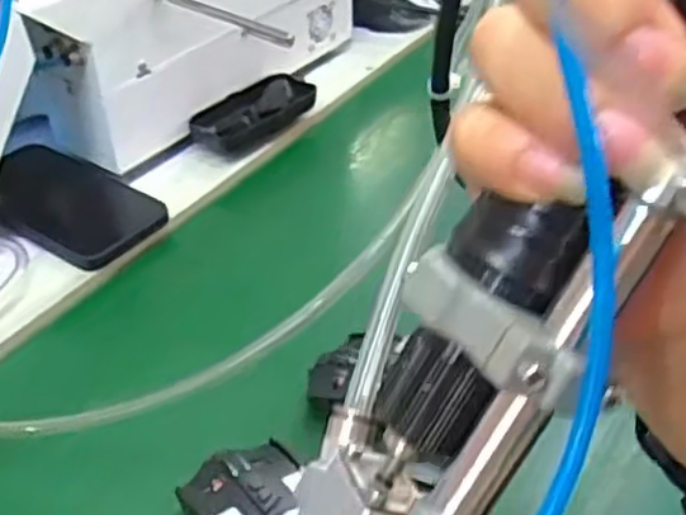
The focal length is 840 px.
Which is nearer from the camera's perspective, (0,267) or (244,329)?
(0,267)

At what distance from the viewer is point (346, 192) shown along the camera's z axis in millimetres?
863

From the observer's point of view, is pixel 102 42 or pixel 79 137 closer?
pixel 102 42

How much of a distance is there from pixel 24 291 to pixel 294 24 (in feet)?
1.112

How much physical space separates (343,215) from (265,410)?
0.347 m

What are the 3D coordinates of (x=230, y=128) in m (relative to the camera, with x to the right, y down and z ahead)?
(-0.089, -0.102, 0.668)

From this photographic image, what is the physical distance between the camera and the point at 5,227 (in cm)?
59.7

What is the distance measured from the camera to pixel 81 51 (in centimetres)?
56.8

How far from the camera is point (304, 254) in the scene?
2.823ft

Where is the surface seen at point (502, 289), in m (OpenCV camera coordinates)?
(0.035, 0.007, 0.188)

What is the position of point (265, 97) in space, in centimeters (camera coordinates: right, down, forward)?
(-6.3, -13.1, 68.9)

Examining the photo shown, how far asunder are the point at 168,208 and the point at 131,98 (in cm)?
8.4

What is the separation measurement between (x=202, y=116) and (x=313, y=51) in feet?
0.513

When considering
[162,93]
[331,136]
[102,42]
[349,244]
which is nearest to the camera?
[102,42]

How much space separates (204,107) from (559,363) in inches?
21.20

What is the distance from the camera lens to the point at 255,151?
67.9 centimetres

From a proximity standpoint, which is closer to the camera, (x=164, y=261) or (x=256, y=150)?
(x=164, y=261)

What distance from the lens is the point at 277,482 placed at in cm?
40.1

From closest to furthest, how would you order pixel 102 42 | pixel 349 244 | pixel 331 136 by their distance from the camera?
pixel 102 42 → pixel 331 136 → pixel 349 244

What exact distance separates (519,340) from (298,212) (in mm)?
666

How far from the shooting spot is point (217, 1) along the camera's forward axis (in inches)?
25.42

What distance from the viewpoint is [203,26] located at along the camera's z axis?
0.622 metres

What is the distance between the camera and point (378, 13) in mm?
845
